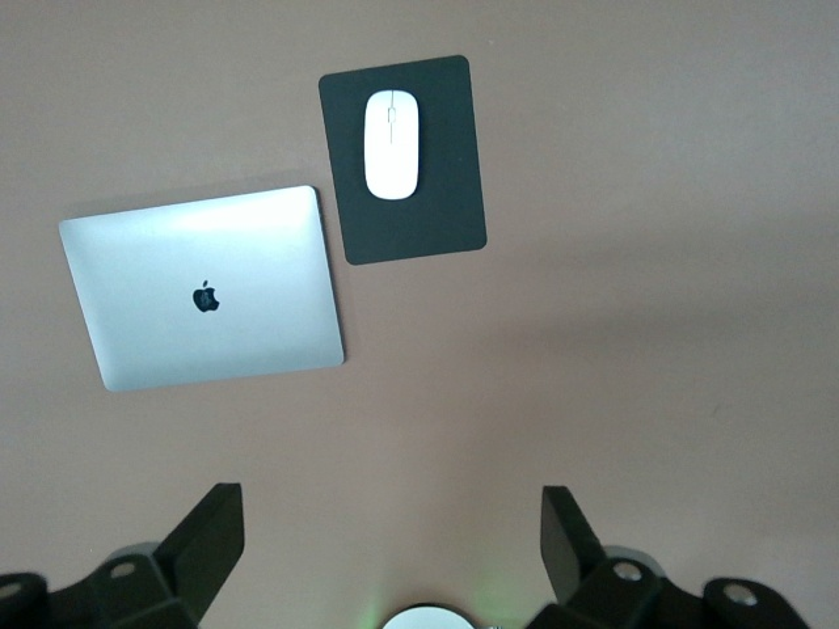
Input: Would making a life-size cutout of the mouse as large as the laptop really is require scaling it up?
Options: yes | no
Output: yes
Input: From the camera's viewpoint, on which side of the laptop is the mouse not located: right or left?
Options: left | right
Output: left
Input: Relative to the laptop, is the camera's pointing error a leftward one?
Options: no | yes
Output: no
Input: Suppose the laptop exactly fills one box and the mouse exactly fills another. Which box holds the laptop, the smaller box or the bigger box?
Options: the bigger box | the smaller box
Output: the bigger box
